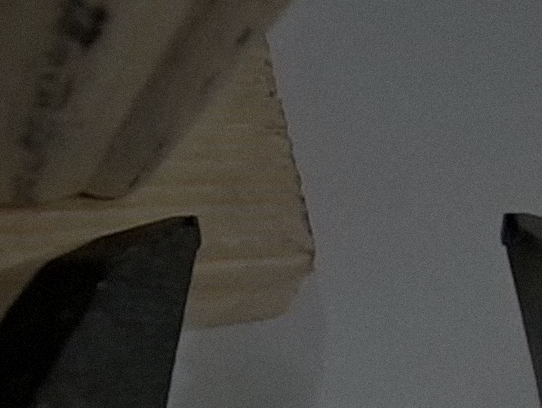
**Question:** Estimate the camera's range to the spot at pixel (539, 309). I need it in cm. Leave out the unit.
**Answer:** 8.3

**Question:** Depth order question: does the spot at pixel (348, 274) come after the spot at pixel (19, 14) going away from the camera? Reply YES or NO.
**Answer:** YES

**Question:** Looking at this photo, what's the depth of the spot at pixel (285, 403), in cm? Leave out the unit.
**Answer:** 12.3

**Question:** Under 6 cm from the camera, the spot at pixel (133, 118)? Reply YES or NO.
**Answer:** NO

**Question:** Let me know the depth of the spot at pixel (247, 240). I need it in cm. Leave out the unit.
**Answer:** 12.3

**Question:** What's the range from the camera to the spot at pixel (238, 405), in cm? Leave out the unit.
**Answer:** 12.0

